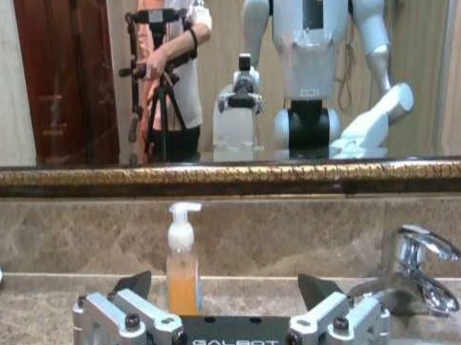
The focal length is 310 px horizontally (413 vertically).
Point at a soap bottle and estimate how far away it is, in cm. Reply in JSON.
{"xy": [183, 271], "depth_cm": 48.2}
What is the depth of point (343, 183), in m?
0.553
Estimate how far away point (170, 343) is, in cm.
12.0
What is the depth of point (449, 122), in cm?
189.7
